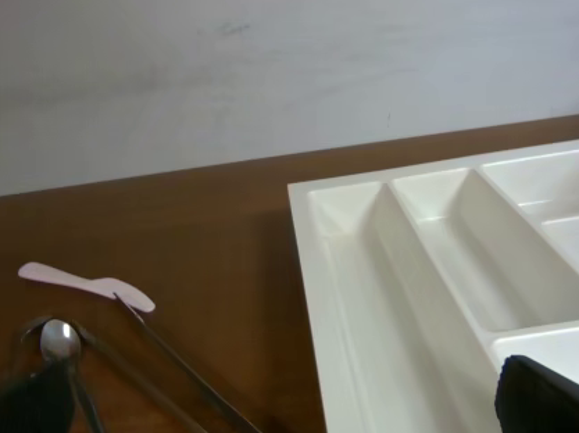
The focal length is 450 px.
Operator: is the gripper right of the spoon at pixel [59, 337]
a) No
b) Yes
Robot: b) Yes
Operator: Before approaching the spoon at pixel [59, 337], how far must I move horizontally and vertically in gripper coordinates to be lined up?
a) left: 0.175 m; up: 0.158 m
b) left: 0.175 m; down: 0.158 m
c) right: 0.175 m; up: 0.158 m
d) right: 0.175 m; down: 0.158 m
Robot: b) left: 0.175 m; down: 0.158 m
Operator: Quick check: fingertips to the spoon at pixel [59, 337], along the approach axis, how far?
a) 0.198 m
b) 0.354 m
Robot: a) 0.198 m
